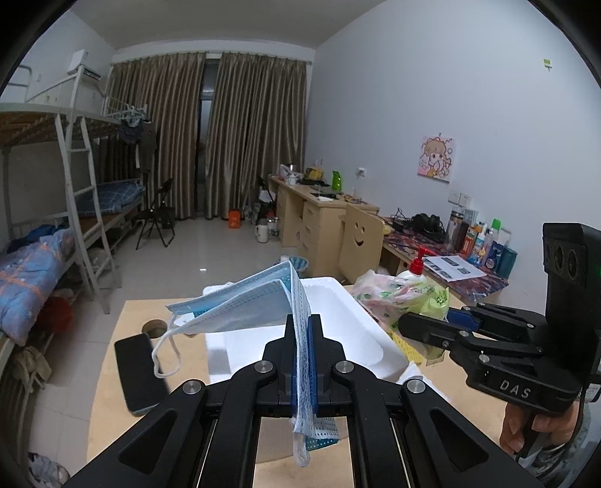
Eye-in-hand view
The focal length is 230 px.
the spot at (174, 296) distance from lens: 1.60 meters
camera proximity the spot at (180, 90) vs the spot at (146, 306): The spot at (146, 306)
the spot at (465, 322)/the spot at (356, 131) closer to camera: The spot at (465, 322)
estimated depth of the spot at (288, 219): 2.57 meters
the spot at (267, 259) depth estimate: 2.40 meters
